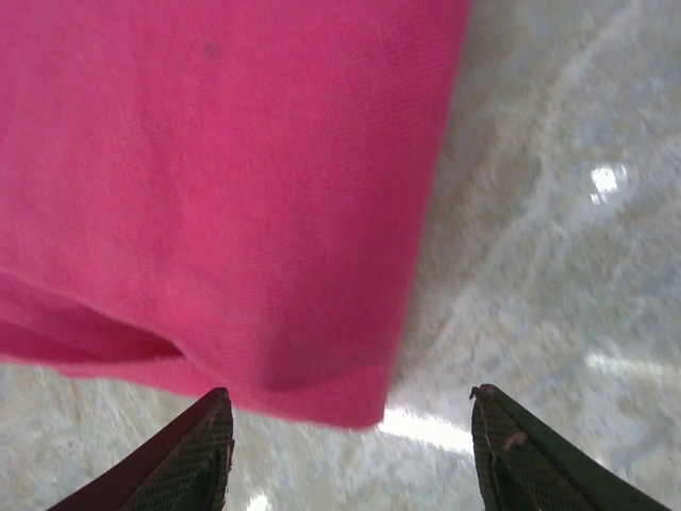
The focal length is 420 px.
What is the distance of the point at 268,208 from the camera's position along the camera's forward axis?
0.110 meters

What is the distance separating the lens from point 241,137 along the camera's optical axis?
0.364ft

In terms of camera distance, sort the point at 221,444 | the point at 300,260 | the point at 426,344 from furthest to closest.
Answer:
the point at 426,344 → the point at 300,260 → the point at 221,444

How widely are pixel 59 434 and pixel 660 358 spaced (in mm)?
246

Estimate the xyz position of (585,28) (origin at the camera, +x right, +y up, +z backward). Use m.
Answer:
(0.060, 0.057, -0.103)

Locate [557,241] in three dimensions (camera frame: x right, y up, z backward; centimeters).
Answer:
(5.8, 0.4, -11.3)

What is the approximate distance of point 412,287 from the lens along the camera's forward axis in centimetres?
12.9

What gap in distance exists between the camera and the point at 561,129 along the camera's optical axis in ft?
0.356

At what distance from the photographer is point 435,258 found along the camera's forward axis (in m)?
0.125

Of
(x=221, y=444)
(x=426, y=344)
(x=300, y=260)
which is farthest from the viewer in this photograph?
(x=426, y=344)

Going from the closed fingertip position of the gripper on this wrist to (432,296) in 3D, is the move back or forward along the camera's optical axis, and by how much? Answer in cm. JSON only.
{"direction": "forward", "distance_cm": 3.2}

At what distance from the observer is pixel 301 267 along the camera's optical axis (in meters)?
0.110

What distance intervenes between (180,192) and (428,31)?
78 mm

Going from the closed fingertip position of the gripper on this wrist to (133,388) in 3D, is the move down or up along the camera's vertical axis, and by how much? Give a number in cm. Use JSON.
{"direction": "down", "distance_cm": 2.1}

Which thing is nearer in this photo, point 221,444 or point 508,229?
point 221,444

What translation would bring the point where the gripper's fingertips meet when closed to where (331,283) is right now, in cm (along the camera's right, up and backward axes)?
(-0.5, 2.8, -1.6)

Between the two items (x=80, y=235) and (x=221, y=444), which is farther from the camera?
(x=80, y=235)

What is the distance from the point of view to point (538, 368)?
0.120 metres

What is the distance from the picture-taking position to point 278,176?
0.108 m

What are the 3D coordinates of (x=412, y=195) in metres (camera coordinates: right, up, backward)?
(0.017, 0.016, -0.108)

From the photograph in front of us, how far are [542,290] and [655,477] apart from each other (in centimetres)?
6.0

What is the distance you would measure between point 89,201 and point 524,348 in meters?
0.136

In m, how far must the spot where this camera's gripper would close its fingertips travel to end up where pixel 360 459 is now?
0.061

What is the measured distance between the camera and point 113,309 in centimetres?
12.8

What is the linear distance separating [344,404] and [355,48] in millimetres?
95

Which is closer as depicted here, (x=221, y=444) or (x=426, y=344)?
(x=221, y=444)

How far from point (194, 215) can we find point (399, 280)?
0.199 feet
